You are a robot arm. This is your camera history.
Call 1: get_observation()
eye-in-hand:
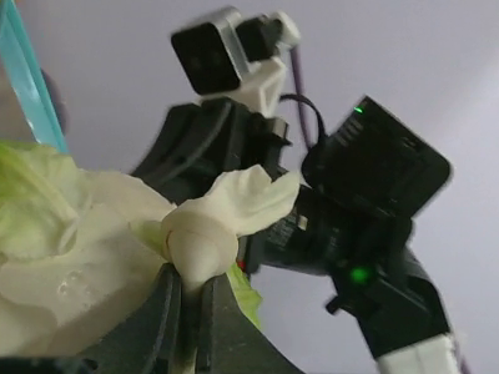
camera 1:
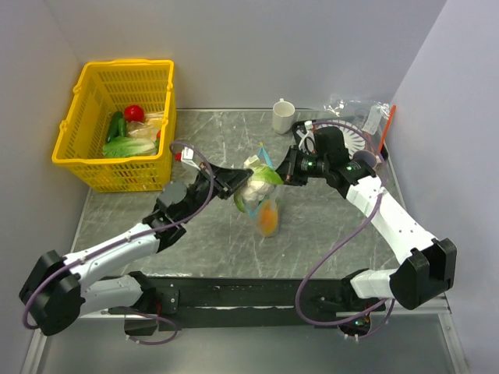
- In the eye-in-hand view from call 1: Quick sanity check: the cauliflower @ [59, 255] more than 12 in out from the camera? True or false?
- false
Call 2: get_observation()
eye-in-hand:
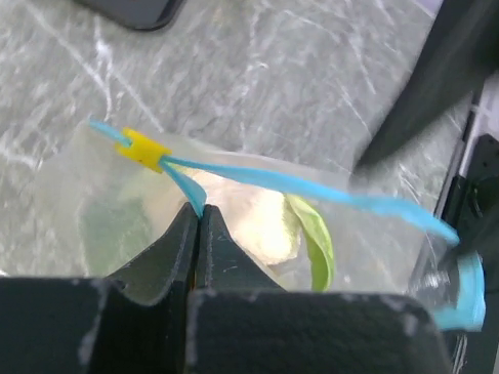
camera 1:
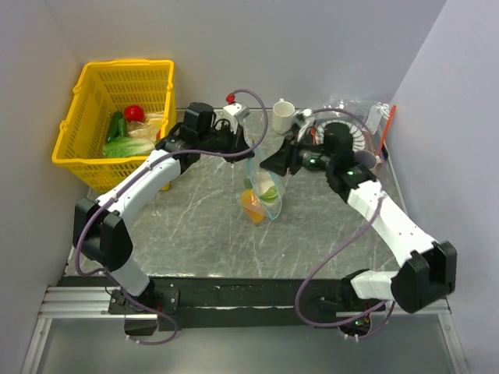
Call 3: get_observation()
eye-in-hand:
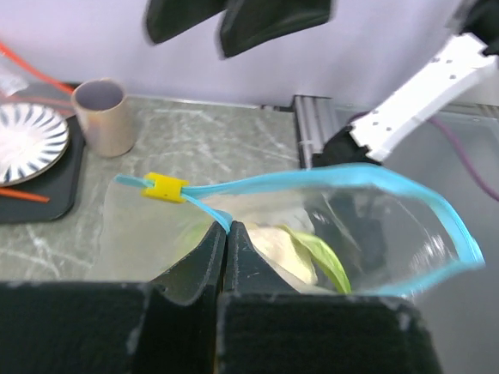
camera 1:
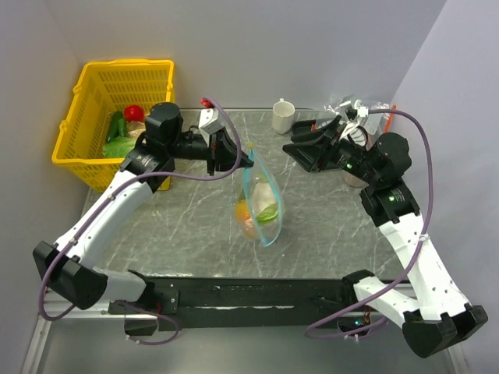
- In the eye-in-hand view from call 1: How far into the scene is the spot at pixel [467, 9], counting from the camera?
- roughly 28.7 in
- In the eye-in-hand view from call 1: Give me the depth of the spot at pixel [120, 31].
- roughly 29.1 in
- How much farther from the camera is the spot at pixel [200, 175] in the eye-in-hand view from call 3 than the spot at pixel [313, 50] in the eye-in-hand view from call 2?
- 5.0 in
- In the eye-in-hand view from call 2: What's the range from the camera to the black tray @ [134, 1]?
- roughly 16.9 in
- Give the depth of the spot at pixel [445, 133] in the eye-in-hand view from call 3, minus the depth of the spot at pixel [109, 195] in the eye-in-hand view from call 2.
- 17.4 in
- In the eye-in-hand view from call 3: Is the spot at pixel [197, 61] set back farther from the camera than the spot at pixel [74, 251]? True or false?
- true
